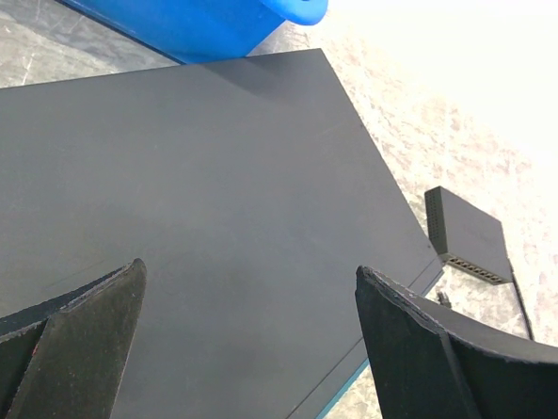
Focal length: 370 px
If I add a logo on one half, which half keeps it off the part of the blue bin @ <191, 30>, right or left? right
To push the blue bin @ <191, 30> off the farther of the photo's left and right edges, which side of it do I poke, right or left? left
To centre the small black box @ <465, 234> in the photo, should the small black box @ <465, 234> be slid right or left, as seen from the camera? left
